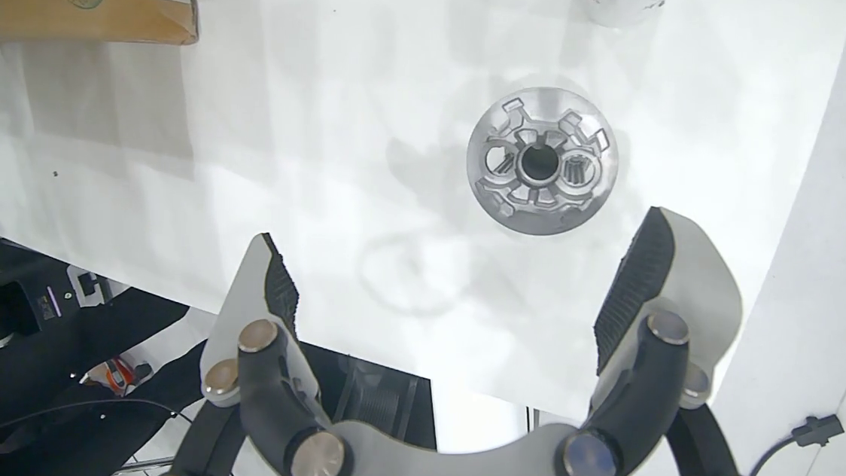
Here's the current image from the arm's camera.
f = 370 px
1. Can I get the width of the metal hub at (543,159)? Answer in a sentence.
The physical width of the metal hub at (543,159) comes out to 57 mm.
2. Tell me the distance from the camera to the metal hub at (543,159). Answer in a sentence.
The estimated depth of the metal hub at (543,159) from the camera is 137 mm.
